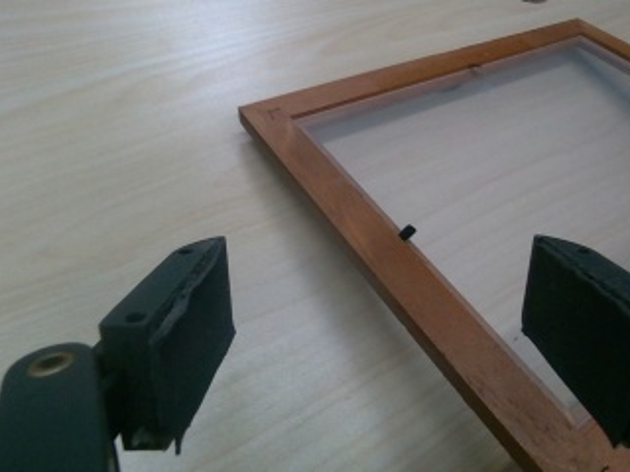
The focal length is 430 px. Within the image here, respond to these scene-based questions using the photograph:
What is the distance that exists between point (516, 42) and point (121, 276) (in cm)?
26.8

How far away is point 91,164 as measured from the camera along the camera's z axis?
187 mm

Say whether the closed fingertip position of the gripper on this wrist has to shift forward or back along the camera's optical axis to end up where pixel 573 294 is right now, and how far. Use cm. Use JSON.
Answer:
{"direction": "back", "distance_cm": 3.5}

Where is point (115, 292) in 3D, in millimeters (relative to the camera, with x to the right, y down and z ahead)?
(-73, 21, 160)

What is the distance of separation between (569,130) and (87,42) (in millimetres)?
276

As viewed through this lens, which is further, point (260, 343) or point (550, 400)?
point (260, 343)

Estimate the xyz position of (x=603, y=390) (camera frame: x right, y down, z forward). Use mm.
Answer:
(50, 27, 70)

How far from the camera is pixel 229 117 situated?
213 millimetres

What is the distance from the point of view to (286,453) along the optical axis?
14.1 centimetres

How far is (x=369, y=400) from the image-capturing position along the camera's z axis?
6.04 inches

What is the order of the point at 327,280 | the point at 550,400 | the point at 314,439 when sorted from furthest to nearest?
the point at 327,280, the point at 314,439, the point at 550,400

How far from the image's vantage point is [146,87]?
215mm

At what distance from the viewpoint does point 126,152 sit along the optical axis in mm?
193

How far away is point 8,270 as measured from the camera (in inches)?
6.24

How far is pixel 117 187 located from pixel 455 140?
170mm

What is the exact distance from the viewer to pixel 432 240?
0.635 feet

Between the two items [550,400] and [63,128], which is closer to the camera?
[550,400]

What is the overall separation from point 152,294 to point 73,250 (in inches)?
4.54

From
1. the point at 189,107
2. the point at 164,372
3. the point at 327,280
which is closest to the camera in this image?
the point at 164,372

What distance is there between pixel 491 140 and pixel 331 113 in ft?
0.308

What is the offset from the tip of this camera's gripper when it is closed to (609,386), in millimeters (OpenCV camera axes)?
(34, 18, -44)

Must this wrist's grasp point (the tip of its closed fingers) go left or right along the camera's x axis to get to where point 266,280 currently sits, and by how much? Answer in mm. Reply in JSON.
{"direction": "left", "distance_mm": 34}

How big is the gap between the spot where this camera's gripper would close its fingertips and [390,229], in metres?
0.048

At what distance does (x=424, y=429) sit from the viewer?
0.151m

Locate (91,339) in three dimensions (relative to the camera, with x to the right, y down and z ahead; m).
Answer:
(-0.077, 0.036, 0.150)

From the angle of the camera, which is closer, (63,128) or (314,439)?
(314,439)

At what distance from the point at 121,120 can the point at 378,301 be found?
0.143m
